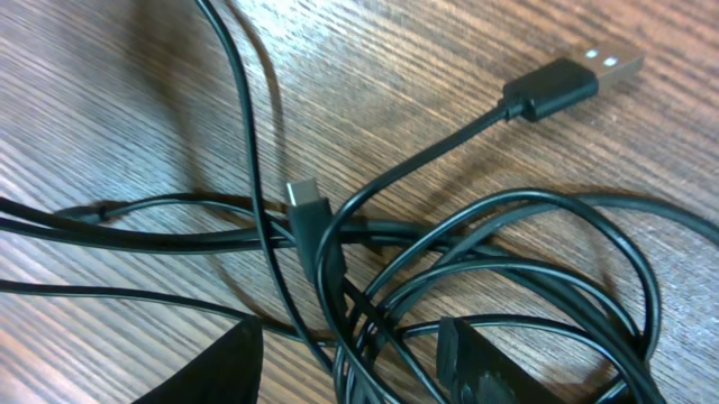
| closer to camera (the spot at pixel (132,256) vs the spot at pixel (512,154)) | the spot at pixel (512,154) |
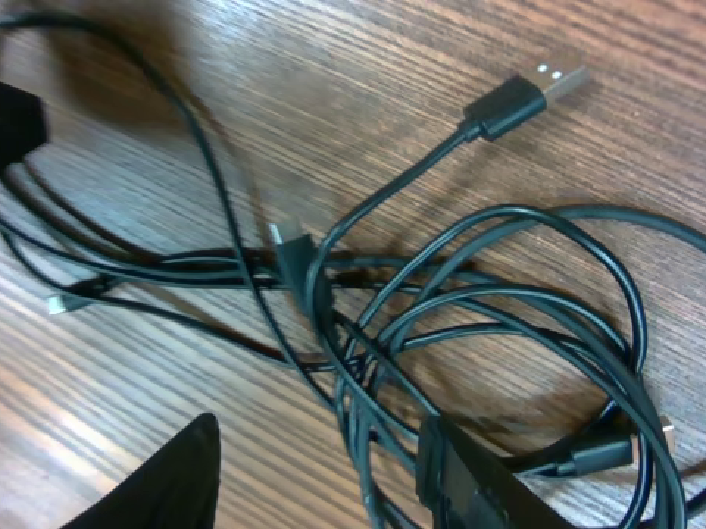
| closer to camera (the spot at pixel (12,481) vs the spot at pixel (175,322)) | the spot at pixel (175,322) |
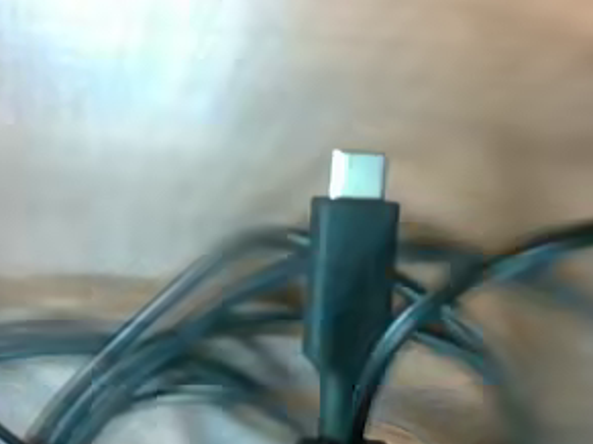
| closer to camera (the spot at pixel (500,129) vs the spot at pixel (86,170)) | the spot at pixel (500,129) |
